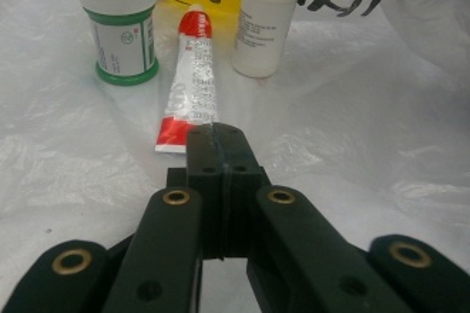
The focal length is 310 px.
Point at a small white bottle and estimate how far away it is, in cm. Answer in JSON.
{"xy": [265, 16], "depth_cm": 17.4}
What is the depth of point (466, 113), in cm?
19.0
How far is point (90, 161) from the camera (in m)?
0.148
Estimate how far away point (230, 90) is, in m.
0.188
